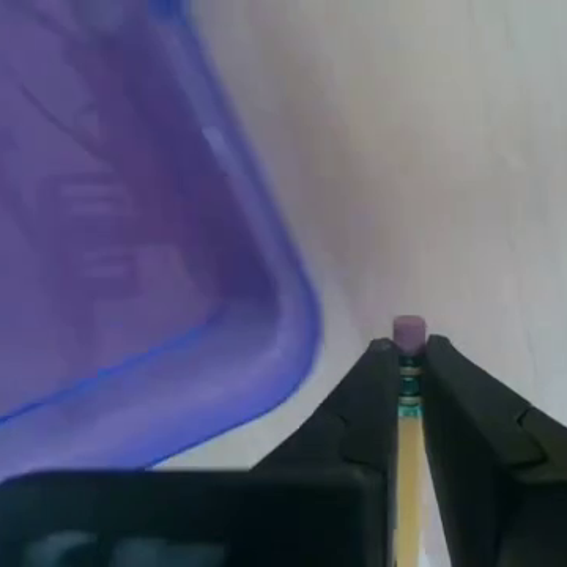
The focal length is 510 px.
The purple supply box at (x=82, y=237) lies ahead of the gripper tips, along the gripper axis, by 2.0 cm.
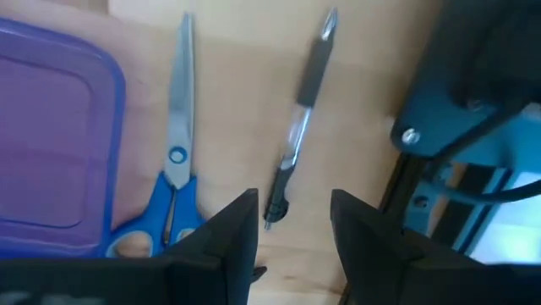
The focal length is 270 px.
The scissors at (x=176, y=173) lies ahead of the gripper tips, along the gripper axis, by 6.1 cm.
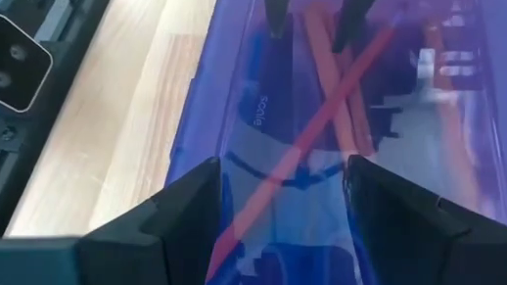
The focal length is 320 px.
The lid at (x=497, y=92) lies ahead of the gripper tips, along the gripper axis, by 6.3 cm.
